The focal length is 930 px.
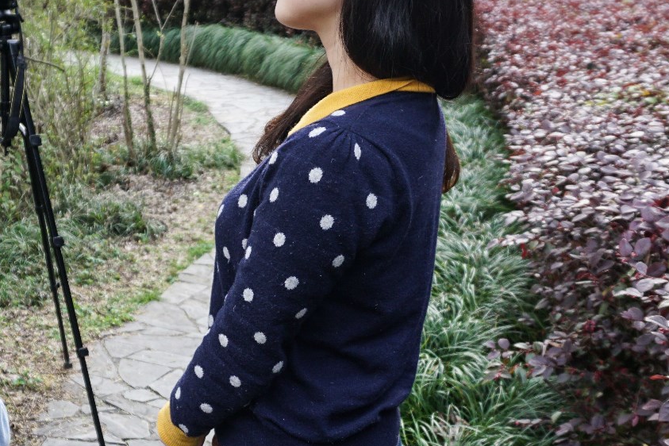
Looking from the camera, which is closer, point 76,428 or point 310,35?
point 76,428

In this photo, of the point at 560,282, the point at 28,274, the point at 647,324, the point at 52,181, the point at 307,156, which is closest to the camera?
the point at 307,156

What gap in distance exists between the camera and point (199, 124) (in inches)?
354

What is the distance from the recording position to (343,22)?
4.60 feet

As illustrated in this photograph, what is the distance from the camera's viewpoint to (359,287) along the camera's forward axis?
1.43 m

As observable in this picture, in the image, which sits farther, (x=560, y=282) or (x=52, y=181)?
(x=52, y=181)

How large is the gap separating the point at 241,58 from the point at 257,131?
13.7 ft

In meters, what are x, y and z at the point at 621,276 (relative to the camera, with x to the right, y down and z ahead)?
(0.75, 0.14, 2.61)

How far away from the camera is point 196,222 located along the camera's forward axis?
250 inches

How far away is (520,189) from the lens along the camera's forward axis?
362 centimetres

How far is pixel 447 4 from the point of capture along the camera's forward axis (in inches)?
55.0

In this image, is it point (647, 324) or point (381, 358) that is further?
point (647, 324)

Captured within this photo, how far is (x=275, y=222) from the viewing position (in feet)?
4.38

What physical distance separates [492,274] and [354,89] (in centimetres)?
303

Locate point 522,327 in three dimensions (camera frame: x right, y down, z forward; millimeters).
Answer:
(714, 409, 3774)

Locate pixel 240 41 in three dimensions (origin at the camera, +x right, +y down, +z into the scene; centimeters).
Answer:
(-134, -253, 1295)

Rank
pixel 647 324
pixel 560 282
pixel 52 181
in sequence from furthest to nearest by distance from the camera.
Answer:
1. pixel 52 181
2. pixel 560 282
3. pixel 647 324

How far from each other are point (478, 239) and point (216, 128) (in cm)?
454

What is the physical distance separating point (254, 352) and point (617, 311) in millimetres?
1470

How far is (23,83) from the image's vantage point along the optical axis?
306 centimetres

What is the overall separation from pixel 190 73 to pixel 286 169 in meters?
12.0

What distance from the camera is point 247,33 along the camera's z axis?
13102 mm

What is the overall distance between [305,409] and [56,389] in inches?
110
